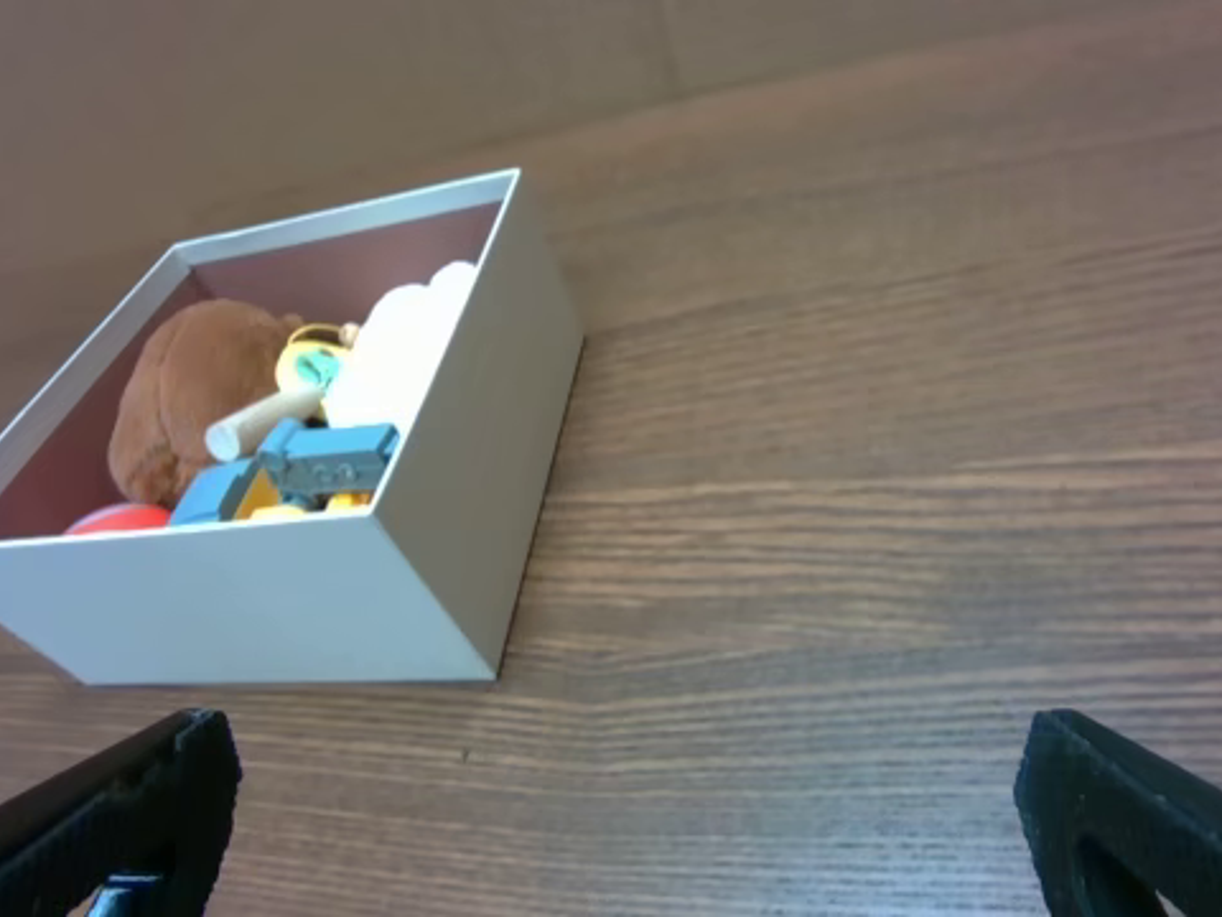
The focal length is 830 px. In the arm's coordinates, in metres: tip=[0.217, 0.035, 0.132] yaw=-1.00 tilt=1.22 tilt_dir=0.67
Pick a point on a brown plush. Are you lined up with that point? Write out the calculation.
Brown plush: at (202, 373)
Where the gripper would land, going straight down: below the image
Error right in the image ≈ -0.200 m
Error up in the image ≈ 0.218 m
Image right, in the arm's axes = (cos(yaw), sin(yaw)) = (cos(-1.00), sin(-1.00)) = (0.540, -0.841)
Image up, in the arm's axes = (-sin(yaw), cos(yaw)) = (0.841, 0.540)
Move = error right × image right + error up × image up = -0.200 × (0.540, -0.841) + 0.218 × (0.841, 0.540) = (0.075, 0.286) m
New position = tip + move = (0.217, 0.035) + (0.075, 0.286) = (0.292, 0.321) m
Length of the move = √(0.075² + 0.286²) = 0.296 m
Lined up (within 0.02 m)? 0.296 ≥ 0.02, so no
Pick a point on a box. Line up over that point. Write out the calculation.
Box: at (365, 597)
Where the gripper would land, going straight down: below the image
Error right in the image ≈ -0.107 m
Error up in the image ≈ 0.106 m
Image right, in the arm's axes = (cos(yaw), sin(yaw)) = (cos(-1.00), sin(-1.00)) = (0.540, -0.841)
Image up, in the arm's axes = (-sin(yaw), cos(yaw)) = (0.841, 0.540)
Move = error right × image right + error up × image up = -0.107 × (0.540, -0.841) + 0.106 × (0.841, 0.540) = (0.031, 0.147) m
New position = tip + move = (0.217, 0.035) + (0.031, 0.147) = (0.248, 0.182) m
Length of the move = √(0.031² + 0.147²) = 0.150 m
Already lined up (within 0.02 m)? 0.150 ≥ 0.02, so no
